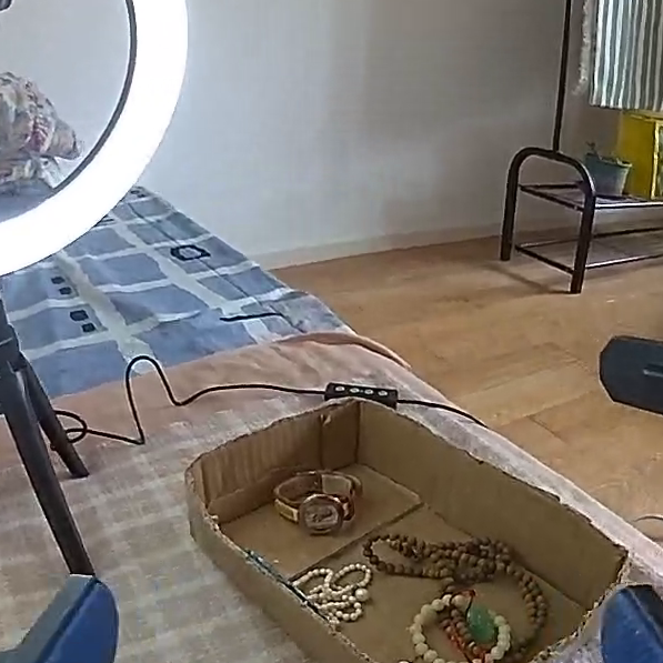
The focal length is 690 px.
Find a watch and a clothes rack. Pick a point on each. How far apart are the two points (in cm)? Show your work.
Watch: at (315, 501), depth ≈ 47.1 cm
Clothes rack: at (600, 206), depth ≈ 188.4 cm
Gap across the image ≈ 100.2 cm
Depth gap = 188.4 - 47.1 = 141.3 cm
Distance = √(gap across the image² + depth gap²) = √(100.2² + 141.3²) = 173.2 cm
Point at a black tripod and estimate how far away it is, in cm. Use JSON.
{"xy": [1, 381], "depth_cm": 41.0}
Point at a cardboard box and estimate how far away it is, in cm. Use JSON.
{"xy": [427, 486], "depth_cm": 51.1}
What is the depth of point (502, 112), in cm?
212.6
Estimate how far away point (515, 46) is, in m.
2.020
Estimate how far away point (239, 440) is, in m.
0.485
